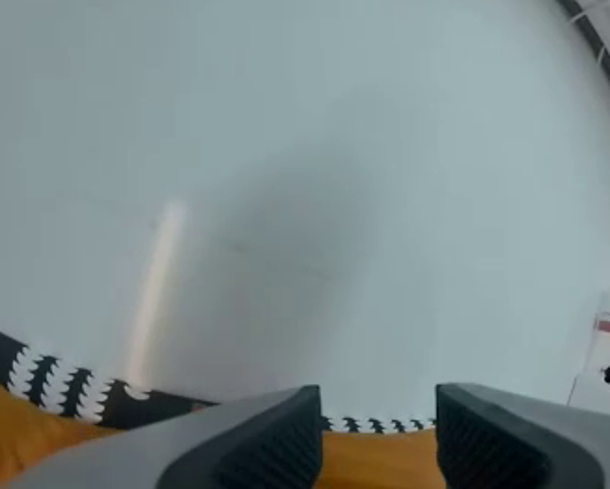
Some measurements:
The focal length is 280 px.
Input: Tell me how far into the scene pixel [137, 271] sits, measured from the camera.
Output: Approx. 49.0cm
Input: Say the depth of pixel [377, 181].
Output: Approx. 61.1cm
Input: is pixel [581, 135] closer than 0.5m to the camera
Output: No
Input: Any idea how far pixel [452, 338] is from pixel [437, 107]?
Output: Approx. 63.8cm
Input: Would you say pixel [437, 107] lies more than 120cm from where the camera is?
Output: No
